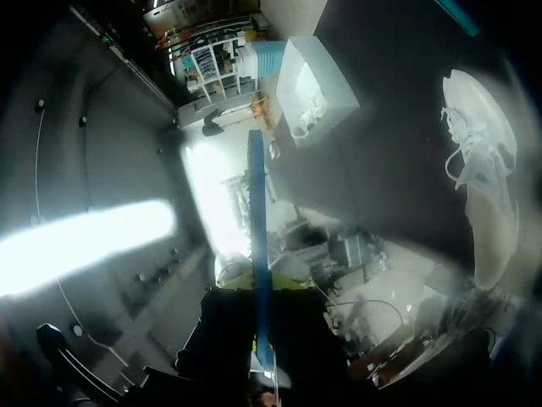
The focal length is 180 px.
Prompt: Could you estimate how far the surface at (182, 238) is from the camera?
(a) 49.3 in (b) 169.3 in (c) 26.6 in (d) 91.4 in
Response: b

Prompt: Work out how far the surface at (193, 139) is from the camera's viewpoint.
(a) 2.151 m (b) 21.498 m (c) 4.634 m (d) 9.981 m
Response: c

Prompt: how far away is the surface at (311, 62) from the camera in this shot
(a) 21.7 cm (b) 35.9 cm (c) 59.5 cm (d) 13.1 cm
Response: b

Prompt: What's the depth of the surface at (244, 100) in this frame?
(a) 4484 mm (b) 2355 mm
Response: a

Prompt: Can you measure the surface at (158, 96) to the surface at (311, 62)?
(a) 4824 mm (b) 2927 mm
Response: a

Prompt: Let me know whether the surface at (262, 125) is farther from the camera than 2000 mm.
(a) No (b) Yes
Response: b

